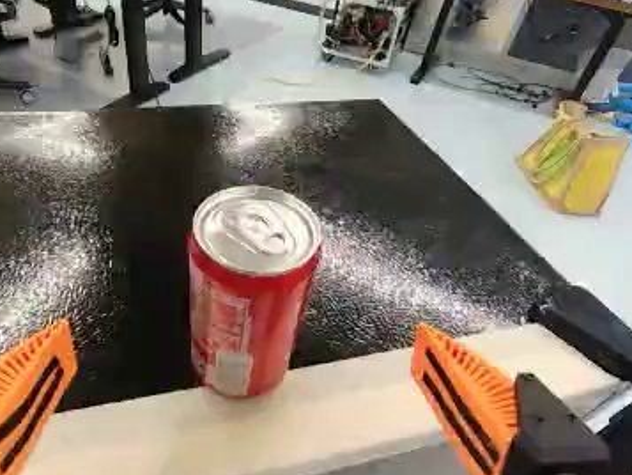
Estimate the distance from the camera to the red can. Spell it out.
Answer:
eighteen centimetres
Who's closer to the camera, point (206, 23) or point (606, 270)?
Answer:
point (606, 270)
